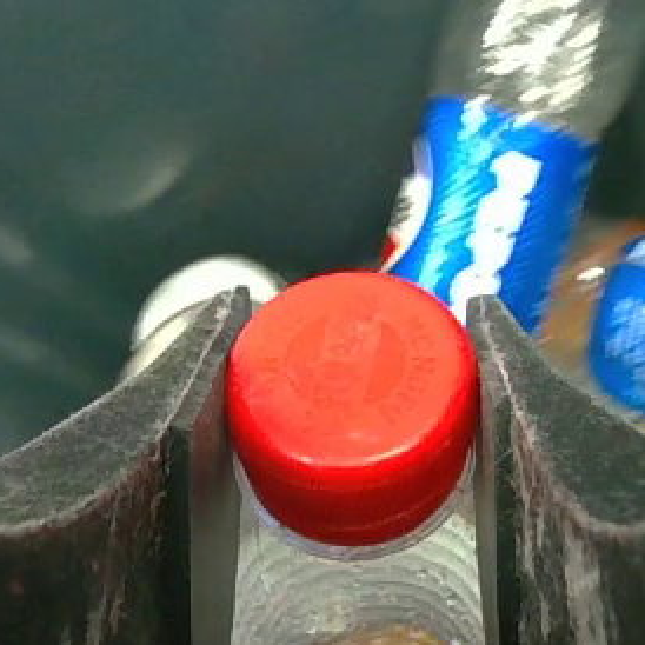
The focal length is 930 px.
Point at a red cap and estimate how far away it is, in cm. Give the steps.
Position in the image: (349, 370)
Endpoints: (351, 274), (351, 544)
Span in pixels = 544 - 274 = 270 px
Real span: about 3.5 cm
Depth = focal length * real span / span in pixels = 930 * 3.5 / 270 = 12.1 cm
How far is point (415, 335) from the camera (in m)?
0.118
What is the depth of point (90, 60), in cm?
27.2
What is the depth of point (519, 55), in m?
0.301
